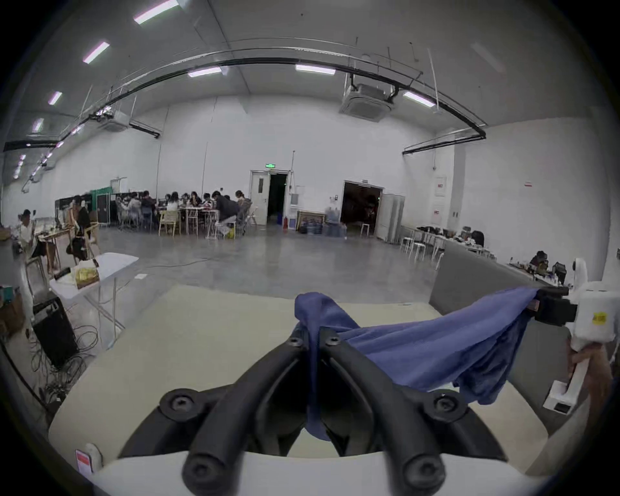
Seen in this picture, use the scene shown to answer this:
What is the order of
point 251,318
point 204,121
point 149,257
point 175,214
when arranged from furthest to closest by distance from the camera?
1. point 204,121
2. point 175,214
3. point 149,257
4. point 251,318

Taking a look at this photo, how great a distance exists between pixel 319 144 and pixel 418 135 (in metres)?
4.428

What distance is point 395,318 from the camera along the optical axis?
1055 millimetres

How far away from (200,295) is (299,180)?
600.2cm

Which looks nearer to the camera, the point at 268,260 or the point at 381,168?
the point at 268,260

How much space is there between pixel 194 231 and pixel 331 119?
613.9 cm

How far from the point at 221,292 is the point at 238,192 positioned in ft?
15.357

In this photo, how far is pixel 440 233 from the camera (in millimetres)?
4723

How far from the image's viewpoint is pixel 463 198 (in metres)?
5.584

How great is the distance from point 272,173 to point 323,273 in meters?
4.665

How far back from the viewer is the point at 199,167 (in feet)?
18.918

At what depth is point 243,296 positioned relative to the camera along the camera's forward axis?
3.733ft

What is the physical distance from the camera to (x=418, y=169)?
6.511 metres

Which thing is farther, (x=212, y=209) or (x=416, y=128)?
(x=416, y=128)

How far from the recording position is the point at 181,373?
48.9 centimetres

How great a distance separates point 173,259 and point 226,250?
45.89 inches

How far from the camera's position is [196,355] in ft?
1.985

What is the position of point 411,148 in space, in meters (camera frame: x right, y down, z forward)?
(4.252, -4.225, 6.212)

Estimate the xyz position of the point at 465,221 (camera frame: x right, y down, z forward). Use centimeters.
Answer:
(612.1, -106.7, 551.2)

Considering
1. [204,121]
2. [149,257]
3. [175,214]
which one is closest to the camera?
[149,257]

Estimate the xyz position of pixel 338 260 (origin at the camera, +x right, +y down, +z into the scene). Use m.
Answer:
(0.611, 0.247, 3.954)

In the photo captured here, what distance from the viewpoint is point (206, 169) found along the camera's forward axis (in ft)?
19.115

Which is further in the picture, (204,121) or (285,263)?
(204,121)
